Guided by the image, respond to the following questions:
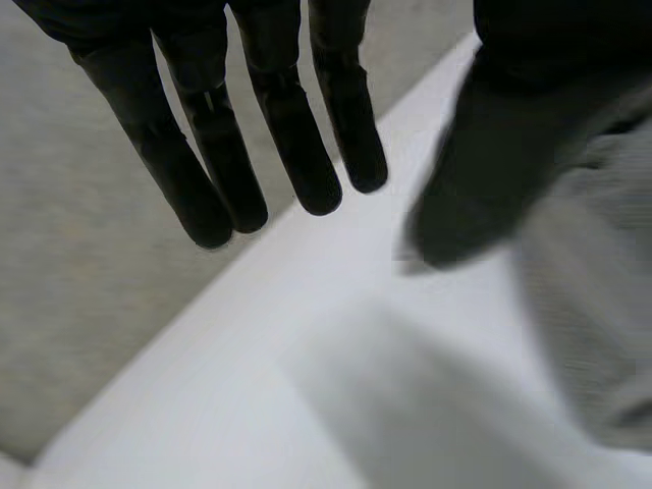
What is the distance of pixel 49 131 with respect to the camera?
52.4 cm

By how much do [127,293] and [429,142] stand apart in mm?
496

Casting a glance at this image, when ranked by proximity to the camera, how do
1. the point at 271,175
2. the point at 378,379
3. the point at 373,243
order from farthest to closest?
1. the point at 271,175
2. the point at 373,243
3. the point at 378,379

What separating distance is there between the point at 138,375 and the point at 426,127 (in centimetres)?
55.7

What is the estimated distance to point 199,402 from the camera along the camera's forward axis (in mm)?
455

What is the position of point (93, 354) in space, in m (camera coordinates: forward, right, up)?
(0.597, -0.352, -0.160)

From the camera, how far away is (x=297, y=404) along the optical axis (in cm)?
37.7

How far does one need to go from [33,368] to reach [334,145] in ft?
1.894

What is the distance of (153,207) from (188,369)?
0.247 meters

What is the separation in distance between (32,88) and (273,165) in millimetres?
337

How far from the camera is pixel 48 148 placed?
20.77 inches

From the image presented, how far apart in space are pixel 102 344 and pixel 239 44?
50.3 centimetres

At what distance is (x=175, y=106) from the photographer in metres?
0.583

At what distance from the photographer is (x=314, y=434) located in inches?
13.59

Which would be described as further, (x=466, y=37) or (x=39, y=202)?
(x=466, y=37)

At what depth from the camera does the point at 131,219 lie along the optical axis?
587 mm

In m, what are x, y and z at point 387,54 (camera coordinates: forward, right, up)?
(0.722, 0.110, 0.351)

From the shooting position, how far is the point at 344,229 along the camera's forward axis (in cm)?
52.7

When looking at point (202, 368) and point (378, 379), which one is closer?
point (378, 379)

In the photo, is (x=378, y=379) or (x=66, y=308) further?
(x=66, y=308)

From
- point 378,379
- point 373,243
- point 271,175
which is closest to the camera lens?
point 378,379

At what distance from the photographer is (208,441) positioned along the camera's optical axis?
0.405 metres

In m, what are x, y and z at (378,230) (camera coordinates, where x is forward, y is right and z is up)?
(0.482, 0.062, 0.021)
